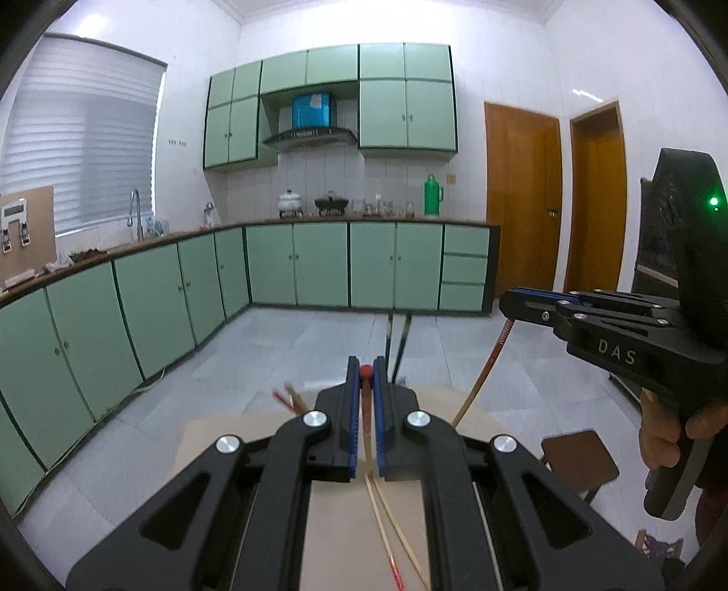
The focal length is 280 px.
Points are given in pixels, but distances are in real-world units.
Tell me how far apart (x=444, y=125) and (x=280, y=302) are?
6.718 feet

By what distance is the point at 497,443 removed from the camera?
68 mm

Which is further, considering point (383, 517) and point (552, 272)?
point (552, 272)

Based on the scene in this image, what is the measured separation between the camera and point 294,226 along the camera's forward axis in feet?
7.110

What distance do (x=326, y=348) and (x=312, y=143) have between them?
183.6 centimetres

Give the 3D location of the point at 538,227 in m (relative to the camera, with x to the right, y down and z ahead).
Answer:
(1.748, -0.727, 2.402)

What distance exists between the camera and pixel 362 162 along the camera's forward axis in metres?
2.447

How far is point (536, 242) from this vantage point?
2454 millimetres

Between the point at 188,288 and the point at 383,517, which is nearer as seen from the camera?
the point at 383,517

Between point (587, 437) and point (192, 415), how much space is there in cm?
161.4

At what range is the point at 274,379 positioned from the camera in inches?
55.41

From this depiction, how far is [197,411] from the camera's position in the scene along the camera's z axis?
42.63 inches

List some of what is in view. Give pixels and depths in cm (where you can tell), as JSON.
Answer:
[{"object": "brown stool", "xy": [578, 459], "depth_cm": 54.7}, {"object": "red-tipped wooden chopstick", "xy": [367, 447]}, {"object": "table", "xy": [336, 527], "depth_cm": 26.5}]

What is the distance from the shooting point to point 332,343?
1830 millimetres

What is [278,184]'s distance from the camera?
260.1 centimetres

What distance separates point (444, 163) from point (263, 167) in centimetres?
181.1

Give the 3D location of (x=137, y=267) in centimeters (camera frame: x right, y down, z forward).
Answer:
(-120.4, -16.0, 110.4)

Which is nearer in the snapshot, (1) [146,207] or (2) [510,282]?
(1) [146,207]
